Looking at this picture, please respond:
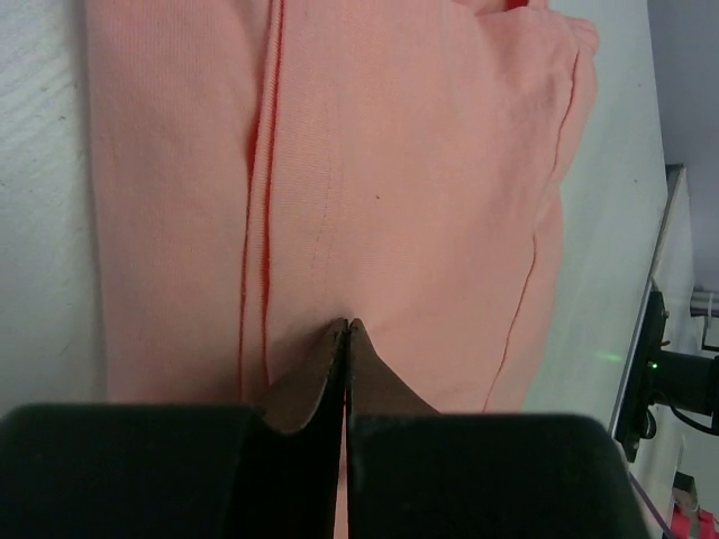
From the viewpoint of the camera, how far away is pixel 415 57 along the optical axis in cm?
17.3

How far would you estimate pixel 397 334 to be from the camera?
17.8cm

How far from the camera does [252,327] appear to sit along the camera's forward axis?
13.0 centimetres

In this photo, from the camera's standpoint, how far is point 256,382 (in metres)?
0.133

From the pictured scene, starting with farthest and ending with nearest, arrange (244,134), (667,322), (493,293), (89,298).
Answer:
(667,322) > (493,293) > (244,134) > (89,298)

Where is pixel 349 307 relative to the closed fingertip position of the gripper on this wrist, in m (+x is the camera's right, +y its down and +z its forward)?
(0.002, -0.012, 0.009)

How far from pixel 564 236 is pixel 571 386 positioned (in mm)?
127

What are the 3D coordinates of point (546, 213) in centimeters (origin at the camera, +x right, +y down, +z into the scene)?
(11.5, -3.8, 27.9)

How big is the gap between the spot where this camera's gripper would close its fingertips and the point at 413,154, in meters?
0.083

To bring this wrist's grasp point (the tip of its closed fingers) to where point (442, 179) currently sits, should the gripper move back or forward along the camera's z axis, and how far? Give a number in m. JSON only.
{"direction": "forward", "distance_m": 0.045}

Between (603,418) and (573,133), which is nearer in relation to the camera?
(573,133)

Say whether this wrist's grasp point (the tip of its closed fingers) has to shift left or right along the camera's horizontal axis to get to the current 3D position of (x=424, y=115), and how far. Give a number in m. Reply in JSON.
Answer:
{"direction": "right", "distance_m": 0.032}

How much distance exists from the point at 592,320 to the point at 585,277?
0.047 meters

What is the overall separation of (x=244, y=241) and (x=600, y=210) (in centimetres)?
33.9

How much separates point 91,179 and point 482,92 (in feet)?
0.582

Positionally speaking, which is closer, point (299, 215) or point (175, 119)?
point (175, 119)

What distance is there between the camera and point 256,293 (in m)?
0.130

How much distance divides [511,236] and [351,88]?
13.4 centimetres

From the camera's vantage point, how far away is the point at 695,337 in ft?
2.583

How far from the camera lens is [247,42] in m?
0.120

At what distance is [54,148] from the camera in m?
0.091

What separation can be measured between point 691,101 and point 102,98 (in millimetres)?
632

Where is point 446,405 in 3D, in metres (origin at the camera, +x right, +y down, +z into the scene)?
(0.039, 0.064, 0.211)

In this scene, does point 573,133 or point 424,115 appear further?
point 573,133

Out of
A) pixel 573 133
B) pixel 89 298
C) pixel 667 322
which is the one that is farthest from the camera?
pixel 667 322

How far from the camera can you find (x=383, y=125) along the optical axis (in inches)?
6.43

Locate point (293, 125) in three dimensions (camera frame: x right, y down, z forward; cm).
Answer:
(-2.2, -4.5, 13.2)
